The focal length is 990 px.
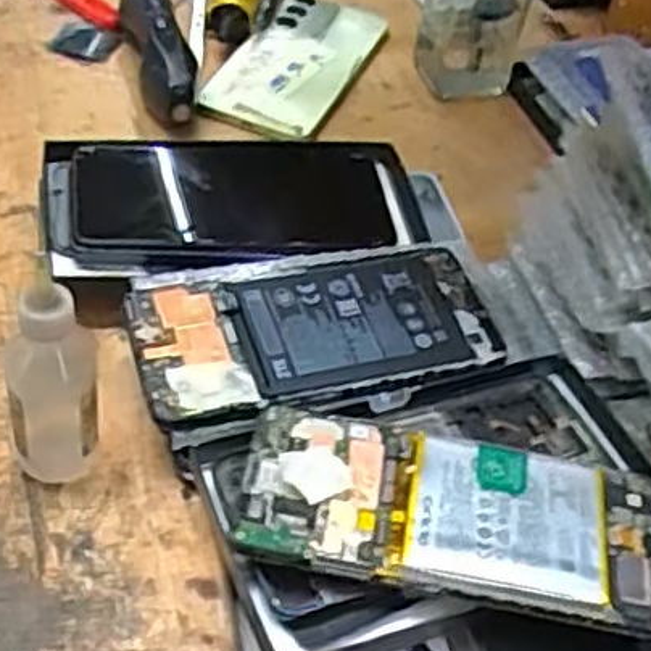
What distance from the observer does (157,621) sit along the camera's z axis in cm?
37.2

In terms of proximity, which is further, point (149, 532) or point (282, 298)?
point (282, 298)

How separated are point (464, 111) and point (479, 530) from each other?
0.338 metres

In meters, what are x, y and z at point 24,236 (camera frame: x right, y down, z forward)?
(-0.151, -0.045, 0.498)

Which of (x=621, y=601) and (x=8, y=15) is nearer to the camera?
(x=621, y=601)

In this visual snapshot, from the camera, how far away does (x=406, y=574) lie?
0.351m

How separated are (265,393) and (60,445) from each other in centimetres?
8.9

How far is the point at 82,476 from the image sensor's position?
16.09 inches

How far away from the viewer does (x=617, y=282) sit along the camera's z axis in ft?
1.399

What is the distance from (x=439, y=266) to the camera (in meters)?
0.472

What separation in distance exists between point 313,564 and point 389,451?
0.191ft

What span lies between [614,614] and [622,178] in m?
0.182

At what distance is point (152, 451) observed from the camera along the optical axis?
0.424 m

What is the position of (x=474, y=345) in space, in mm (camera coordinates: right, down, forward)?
(67, 9, 447)

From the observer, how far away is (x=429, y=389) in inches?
16.86

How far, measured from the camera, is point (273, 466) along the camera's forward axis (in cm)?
37.9

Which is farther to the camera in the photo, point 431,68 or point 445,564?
point 431,68

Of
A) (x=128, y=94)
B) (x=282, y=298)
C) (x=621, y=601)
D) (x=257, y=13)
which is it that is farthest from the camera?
(x=257, y=13)

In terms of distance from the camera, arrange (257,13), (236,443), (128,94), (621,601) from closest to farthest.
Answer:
(621,601), (236,443), (128,94), (257,13)

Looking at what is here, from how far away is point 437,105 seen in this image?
63.2 cm

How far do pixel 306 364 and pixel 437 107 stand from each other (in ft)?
0.876

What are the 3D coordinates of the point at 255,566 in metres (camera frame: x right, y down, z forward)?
(-0.026, 0.089, 0.366)

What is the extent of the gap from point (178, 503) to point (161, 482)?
1.2 cm
